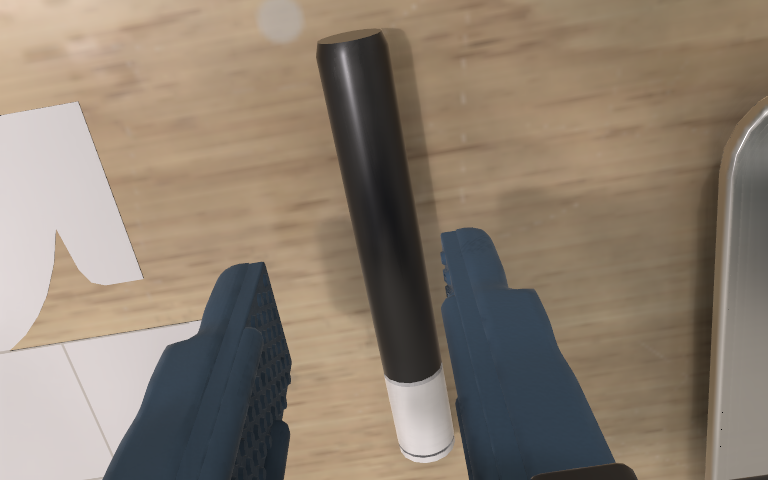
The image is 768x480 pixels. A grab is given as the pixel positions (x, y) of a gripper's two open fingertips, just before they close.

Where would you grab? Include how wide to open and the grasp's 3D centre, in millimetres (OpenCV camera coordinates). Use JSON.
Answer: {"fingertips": [[321, 272], [466, 248]], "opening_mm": 40, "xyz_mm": [3, 6, 182]}

